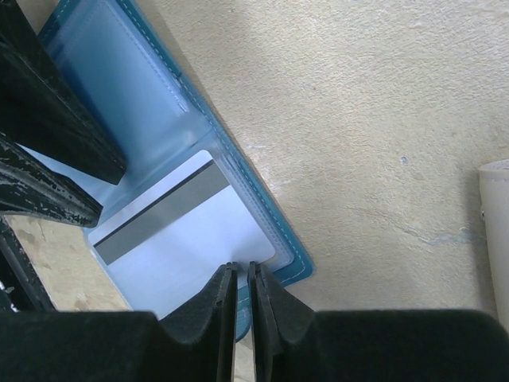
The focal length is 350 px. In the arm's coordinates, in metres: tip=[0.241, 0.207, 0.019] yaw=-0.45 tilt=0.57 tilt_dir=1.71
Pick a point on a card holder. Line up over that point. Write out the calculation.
Card holder: at (114, 63)
Spot straight below the gripper: (243, 279)
Gap right in the picture ≈ -0.062 m
Gap up in the picture ≈ 0.090 m
Picture right, in the arm's axes = (cos(yaw), sin(yaw)) = (cos(-0.45), sin(-0.45)) = (0.900, -0.435)
Picture up, in the arm's axes = (-sin(yaw), cos(yaw)) = (0.435, 0.900)
Move = gap right · picture right + gap up · picture up = -0.062 · (0.900, -0.435) + 0.090 · (0.435, 0.900) = (-0.017, 0.108) m
New position = tip + move = (0.241, 0.207) + (-0.017, 0.108) = (0.224, 0.315) m
Length of the move = √((-0.017)² + 0.108²) = 0.109 m
Lined up before the move (within 0.02 m)? 0.109 ≥ 0.02, so no
